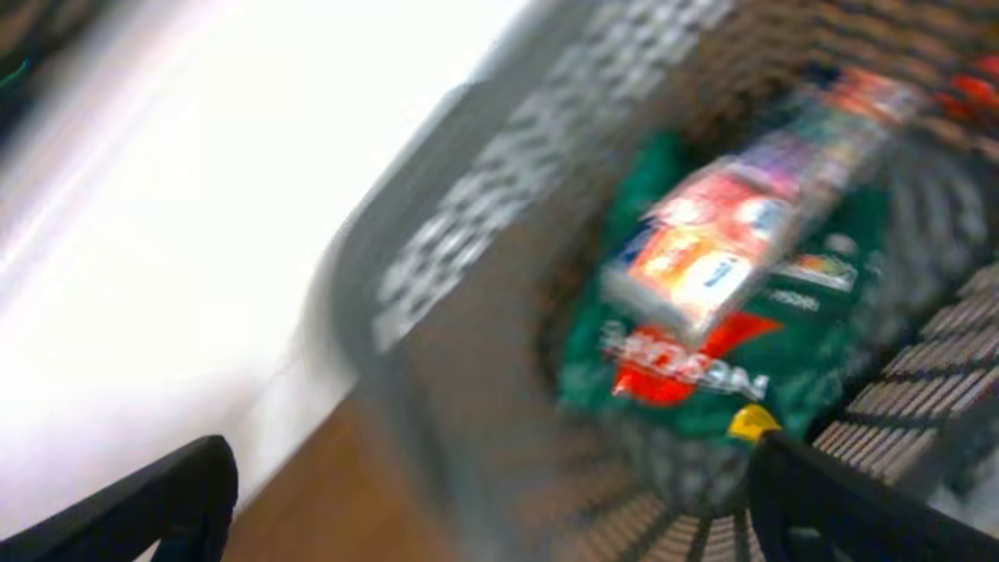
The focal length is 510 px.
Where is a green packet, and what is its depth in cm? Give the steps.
Pixel: (768, 359)
Edges: (562, 405), (858, 304)
Span in the image = sqrt((858 - 562)^2 + (405 - 304)^2) = 313 px
Real span ≈ 24.5 cm
Depth = focal length * real span / span in the image = 510 * 24.5 / 313 = 39.9 cm
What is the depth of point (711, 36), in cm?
38.3
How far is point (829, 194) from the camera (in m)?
0.358
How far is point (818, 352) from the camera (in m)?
0.364
